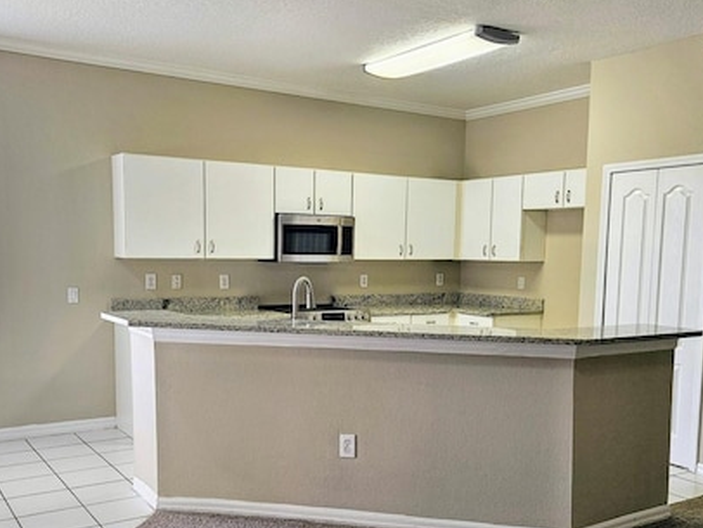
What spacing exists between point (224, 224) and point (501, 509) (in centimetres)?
310

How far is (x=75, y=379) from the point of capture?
512cm

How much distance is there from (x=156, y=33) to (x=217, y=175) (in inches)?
44.0

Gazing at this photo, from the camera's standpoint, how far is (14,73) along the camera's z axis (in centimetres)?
489

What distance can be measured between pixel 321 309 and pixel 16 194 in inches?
96.9

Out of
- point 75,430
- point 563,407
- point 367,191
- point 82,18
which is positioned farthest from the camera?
point 367,191

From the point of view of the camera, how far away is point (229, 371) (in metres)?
3.49

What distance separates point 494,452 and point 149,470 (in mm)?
1829

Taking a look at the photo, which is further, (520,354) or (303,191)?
(303,191)

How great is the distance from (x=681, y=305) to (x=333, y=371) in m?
2.47

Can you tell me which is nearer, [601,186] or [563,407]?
[563,407]

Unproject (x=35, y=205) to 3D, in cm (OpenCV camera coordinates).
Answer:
(-221, -40, 494)

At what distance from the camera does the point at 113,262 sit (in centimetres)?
525

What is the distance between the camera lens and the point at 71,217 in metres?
5.08

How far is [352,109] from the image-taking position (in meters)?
6.36

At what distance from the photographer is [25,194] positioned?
16.1 feet

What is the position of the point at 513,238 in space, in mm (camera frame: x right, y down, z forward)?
(1418, -220, 6146)

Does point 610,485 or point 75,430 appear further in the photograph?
point 75,430

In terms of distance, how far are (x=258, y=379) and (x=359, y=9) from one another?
7.02 ft

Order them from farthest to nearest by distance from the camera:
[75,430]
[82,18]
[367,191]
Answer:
[367,191], [75,430], [82,18]

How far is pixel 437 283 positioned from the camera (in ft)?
22.8

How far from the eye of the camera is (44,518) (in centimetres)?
345

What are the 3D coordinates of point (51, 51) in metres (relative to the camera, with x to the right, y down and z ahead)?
(-2.07, -1.46, 4.96)
